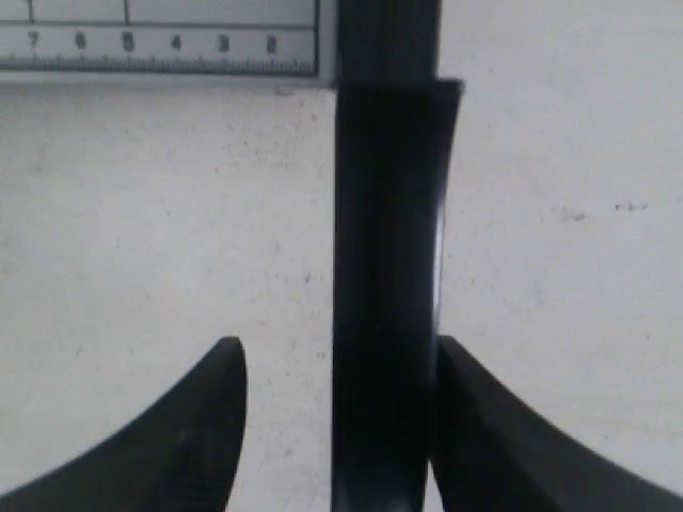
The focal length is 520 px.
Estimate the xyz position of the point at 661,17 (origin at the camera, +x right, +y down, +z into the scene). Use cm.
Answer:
(8.6, -5.8, 14.2)

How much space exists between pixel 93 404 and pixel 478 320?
0.419 ft

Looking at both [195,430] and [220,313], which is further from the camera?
[220,313]

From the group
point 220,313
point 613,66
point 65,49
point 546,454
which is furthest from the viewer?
point 220,313

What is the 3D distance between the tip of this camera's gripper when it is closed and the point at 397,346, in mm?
36

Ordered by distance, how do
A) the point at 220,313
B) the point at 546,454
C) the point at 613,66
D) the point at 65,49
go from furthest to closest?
the point at 220,313, the point at 613,66, the point at 65,49, the point at 546,454

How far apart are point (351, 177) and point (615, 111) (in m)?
0.10

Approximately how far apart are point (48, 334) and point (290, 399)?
80 mm

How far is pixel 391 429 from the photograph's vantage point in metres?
0.09

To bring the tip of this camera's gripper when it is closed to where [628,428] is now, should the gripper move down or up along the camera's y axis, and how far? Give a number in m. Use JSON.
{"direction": "down", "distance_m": 0.031}

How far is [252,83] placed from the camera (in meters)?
0.12

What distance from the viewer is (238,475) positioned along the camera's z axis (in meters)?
0.18

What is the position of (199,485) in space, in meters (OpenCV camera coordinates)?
(-0.022, 0.038, 0.081)

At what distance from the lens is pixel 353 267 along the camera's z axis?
0.09 meters

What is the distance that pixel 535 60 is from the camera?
0.14 metres

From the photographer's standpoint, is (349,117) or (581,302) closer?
(349,117)

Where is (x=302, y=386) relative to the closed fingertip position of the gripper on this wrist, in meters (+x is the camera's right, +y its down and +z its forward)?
(-0.012, 0.017, 0.050)

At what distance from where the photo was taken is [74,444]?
7.01 inches

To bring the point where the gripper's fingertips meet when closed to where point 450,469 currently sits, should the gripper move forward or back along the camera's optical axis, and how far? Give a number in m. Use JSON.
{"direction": "back", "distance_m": 0.021}

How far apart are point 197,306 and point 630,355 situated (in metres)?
0.14

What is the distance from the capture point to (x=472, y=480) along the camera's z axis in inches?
3.44

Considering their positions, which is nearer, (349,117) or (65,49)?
(349,117)

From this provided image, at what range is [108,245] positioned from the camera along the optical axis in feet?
0.53

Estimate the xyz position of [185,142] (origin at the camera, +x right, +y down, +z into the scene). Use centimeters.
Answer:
(-4.5, -2.7, 15.3)

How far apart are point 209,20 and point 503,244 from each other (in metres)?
0.10

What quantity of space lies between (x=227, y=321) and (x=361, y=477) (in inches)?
3.30

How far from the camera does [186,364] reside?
0.17 metres
